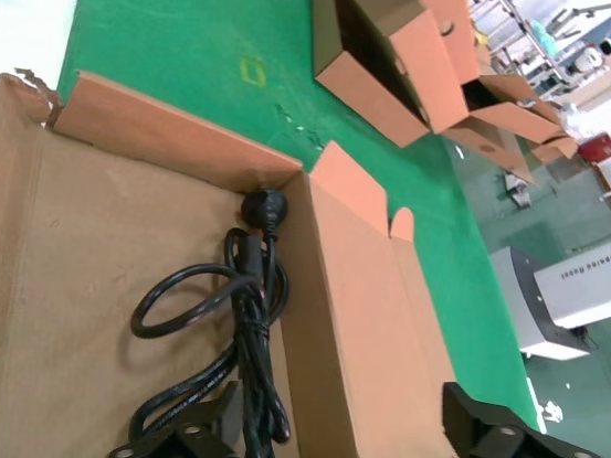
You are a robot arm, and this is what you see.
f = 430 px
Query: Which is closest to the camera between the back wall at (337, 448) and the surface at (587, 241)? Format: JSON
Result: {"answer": "back wall at (337, 448)"}
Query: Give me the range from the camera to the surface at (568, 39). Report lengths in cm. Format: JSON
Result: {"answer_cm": 511}
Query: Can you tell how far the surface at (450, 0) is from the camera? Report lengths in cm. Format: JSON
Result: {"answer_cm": 48}
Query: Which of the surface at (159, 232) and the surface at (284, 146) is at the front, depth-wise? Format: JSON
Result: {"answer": "surface at (159, 232)"}
